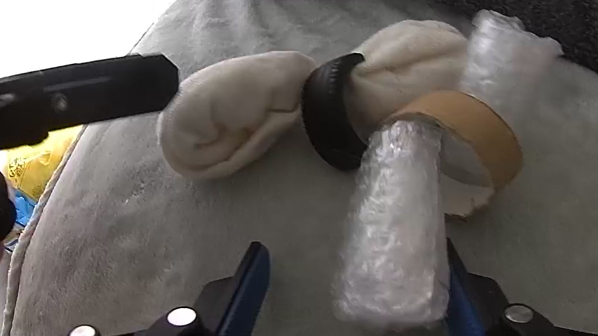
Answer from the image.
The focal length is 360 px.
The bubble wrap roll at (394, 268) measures 27 mm across.
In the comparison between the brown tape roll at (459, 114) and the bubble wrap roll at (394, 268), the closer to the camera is the bubble wrap roll.
